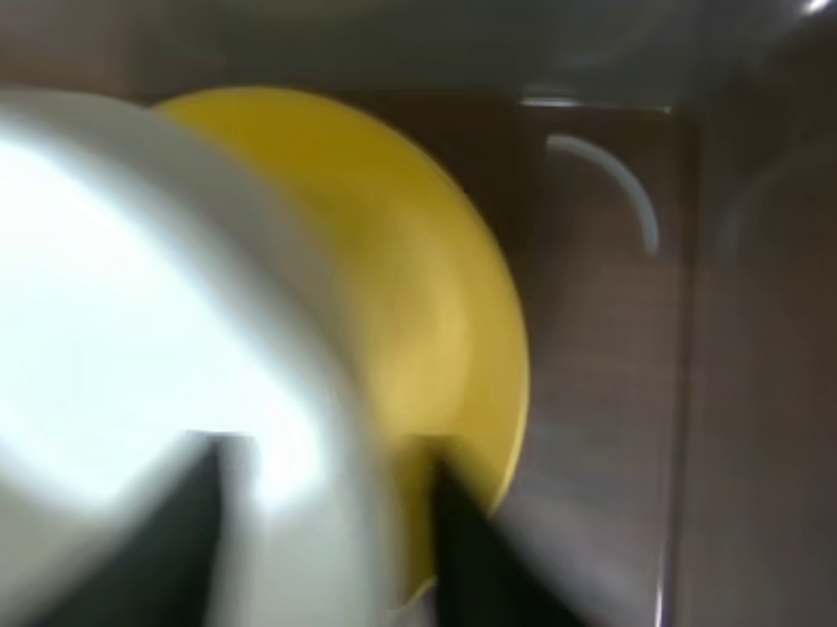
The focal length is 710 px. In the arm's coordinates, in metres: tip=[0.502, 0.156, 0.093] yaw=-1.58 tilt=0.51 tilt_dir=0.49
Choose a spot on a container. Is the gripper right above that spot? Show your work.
Container: pixel (727, 18)
Going straight down, the gripper lands at: (416, 366)
Gap right in the image ≈ 0.077 m
Gap up in the image ≈ 0.090 m
Image right, in the arm's axes = (cos(yaw), sin(yaw)) = (cos(-1.58), sin(-1.58)) = (-0.009, -1.000)
Image up, in the arm's axes = (-sin(yaw), cos(yaw)) = (1.000, -0.009)
Move = gap right × image right + gap up × image up = 0.077 × (-0.009, -1.000) + 0.090 × (1.000, -0.009) = (0.089, -0.078) m
New position = tip + move = (0.502, 0.156) + (0.089, -0.078) = (0.591, 0.078) m
Distance to move = √(0.089² + (-0.078)²) = 0.118 m
Lined up (within 0.02 m)? 0.118 ≥ 0.02, so no
